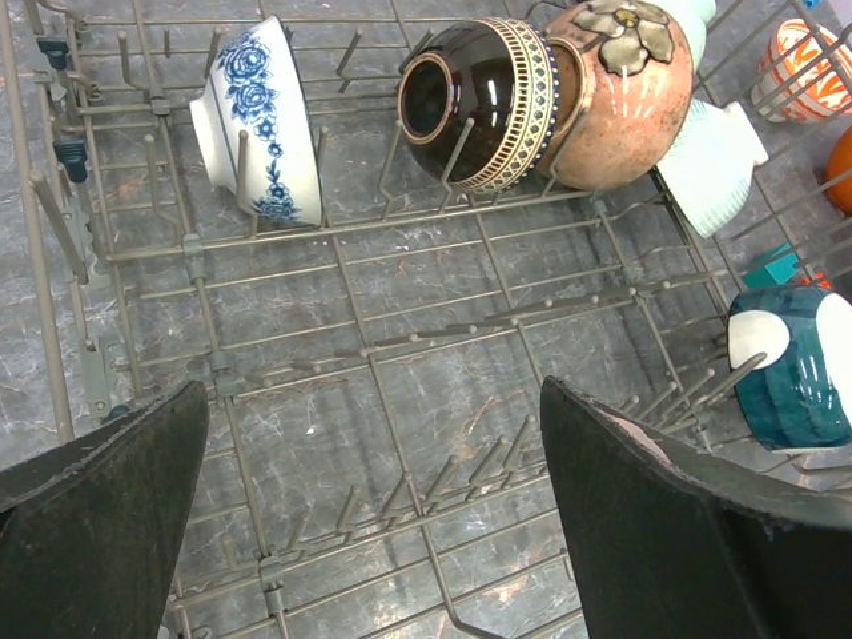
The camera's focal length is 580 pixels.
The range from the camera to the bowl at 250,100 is twenty-nine centimetres.
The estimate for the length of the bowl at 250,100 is nine centimetres.
